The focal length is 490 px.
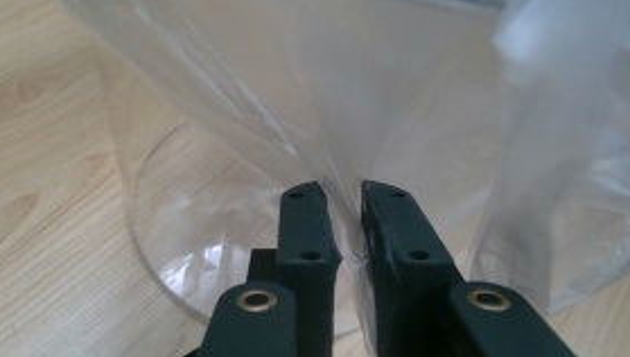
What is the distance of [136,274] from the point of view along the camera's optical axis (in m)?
0.20

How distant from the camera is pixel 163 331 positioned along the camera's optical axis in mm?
187

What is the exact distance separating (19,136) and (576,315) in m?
0.28

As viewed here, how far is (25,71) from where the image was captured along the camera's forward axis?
25.4 centimetres

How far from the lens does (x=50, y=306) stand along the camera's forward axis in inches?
7.16

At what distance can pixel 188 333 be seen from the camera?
189 millimetres

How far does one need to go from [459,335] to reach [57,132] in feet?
0.74

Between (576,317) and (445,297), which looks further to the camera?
(576,317)

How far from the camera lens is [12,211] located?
7.97 inches

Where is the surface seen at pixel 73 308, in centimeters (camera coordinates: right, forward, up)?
(-9.4, 18.3, -5.0)

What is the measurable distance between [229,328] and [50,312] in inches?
5.89

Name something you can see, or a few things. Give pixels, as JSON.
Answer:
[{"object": "clear glass bowl", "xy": [267, 152]}]

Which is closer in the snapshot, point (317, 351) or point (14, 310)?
point (317, 351)

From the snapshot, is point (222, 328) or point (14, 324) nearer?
point (222, 328)

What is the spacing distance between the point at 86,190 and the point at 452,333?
19.4cm

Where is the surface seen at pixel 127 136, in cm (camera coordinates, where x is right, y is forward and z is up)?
(-9.3, 23.8, 2.1)

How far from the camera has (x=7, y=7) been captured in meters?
0.28

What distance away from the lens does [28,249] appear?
194 mm
